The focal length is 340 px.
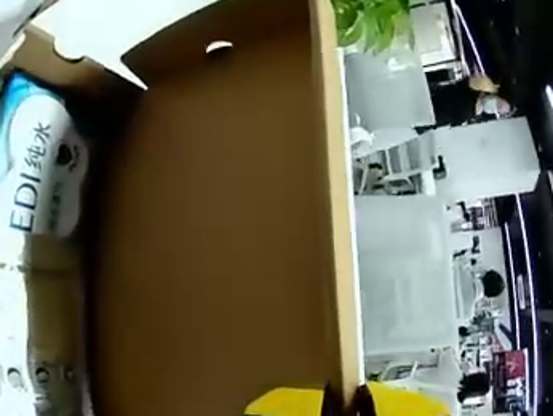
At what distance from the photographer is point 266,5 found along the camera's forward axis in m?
0.18

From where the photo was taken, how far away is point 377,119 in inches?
63.06

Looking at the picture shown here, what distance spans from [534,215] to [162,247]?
17.459 ft

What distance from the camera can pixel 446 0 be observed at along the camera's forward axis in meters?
4.72

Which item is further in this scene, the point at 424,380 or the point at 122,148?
the point at 424,380

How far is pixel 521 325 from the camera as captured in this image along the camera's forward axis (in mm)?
3708

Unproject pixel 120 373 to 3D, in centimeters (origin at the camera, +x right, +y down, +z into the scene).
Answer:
(-10.4, 10.1, 18.1)

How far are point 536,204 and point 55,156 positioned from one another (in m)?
5.36

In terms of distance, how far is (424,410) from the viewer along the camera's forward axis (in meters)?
0.08

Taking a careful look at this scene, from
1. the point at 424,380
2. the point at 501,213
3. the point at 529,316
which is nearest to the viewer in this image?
the point at 424,380

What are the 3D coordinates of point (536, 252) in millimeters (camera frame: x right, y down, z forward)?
(3709, 590, 3799)

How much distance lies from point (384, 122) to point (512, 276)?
3.96 metres

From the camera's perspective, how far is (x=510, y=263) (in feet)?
13.15

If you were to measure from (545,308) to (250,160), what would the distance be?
17.258 feet

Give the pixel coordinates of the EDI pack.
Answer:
[29, 170]

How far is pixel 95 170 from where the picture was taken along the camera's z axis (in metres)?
0.23

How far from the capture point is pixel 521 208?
4033mm

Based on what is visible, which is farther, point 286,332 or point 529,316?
point 529,316
